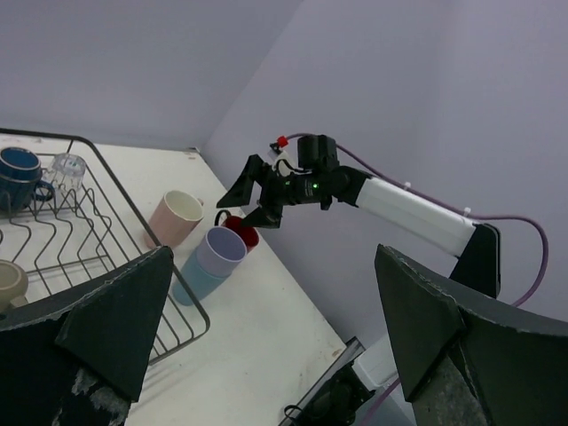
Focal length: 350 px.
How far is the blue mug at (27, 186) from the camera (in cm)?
53.1
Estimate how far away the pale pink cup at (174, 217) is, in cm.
62.3
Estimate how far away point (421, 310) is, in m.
0.096
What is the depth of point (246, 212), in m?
1.011
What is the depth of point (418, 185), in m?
0.803
